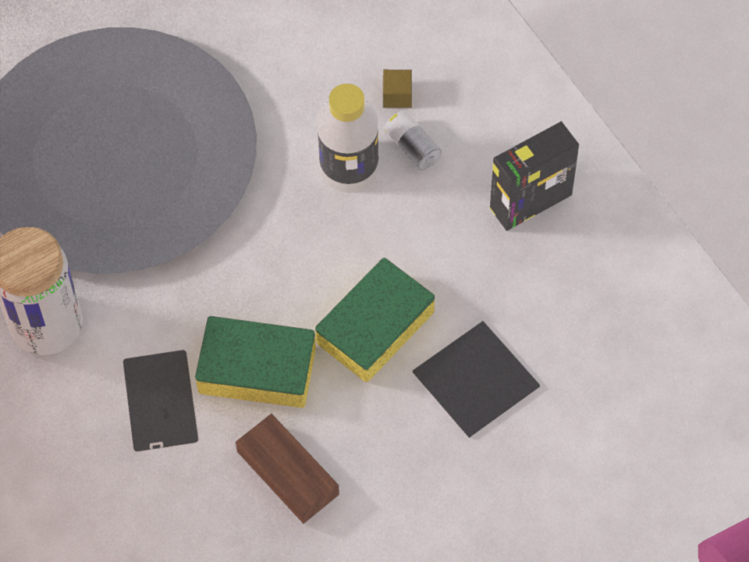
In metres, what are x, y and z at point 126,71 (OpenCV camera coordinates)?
(-0.223, -0.188, 1.975)

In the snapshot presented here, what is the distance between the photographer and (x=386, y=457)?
1808 millimetres

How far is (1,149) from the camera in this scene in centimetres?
193.4

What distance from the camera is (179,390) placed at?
1837 millimetres

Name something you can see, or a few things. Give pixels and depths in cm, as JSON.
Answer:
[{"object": "tile", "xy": [476, 378], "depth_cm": 183.5}, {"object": "block", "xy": [287, 468], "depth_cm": 177.9}]

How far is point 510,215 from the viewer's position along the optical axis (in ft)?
6.18

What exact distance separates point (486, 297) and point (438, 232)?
7.5 centimetres

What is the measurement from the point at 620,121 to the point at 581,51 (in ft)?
0.37

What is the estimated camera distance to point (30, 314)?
5.842 feet

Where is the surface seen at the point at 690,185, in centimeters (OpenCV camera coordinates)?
(39.4, -11.9, 273.6)

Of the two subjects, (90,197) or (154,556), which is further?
(90,197)

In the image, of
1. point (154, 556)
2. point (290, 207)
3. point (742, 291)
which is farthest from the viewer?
point (742, 291)

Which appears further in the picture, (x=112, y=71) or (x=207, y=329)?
(x=112, y=71)

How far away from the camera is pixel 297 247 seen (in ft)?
6.23

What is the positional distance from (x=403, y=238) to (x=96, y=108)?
0.995 feet

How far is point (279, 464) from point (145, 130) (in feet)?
1.16

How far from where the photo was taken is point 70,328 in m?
1.83

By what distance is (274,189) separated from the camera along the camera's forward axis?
6.320ft
